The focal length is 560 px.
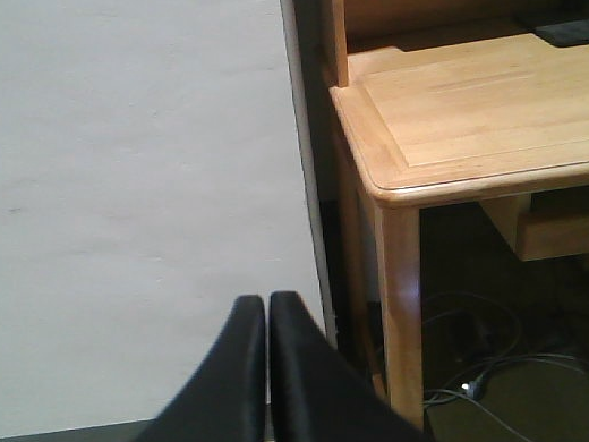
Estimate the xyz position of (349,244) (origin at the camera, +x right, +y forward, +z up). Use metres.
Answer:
(0.115, 1.192, -0.048)

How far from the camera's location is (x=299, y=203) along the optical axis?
0.892 meters

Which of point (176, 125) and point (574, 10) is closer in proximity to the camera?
point (176, 125)

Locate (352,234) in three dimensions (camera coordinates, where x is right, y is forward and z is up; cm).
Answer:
(11.9, 116.3, -2.6)

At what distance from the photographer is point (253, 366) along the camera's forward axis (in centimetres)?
8.8

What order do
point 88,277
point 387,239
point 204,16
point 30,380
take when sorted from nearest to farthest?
1. point 387,239
2. point 204,16
3. point 88,277
4. point 30,380

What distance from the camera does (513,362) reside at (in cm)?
132.8

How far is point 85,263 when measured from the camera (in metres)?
0.924

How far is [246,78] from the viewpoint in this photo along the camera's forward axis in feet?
2.539

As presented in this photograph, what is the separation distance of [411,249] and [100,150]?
483 mm

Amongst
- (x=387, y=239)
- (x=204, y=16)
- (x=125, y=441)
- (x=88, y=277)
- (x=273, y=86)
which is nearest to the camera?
(x=387, y=239)

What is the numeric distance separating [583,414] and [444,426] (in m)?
0.276

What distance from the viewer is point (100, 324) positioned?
99.8cm

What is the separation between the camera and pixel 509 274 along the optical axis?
1550mm

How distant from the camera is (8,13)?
27.66 inches

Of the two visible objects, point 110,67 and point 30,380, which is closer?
point 110,67

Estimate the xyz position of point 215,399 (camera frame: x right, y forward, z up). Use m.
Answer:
(-0.011, 0.079, -0.025)

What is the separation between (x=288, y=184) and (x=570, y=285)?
0.971 metres

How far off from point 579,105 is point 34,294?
85.9 cm

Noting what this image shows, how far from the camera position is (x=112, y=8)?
71.1cm

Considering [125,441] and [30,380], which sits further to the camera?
[125,441]

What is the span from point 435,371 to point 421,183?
88.9cm

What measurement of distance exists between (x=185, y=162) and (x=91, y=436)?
673 millimetres
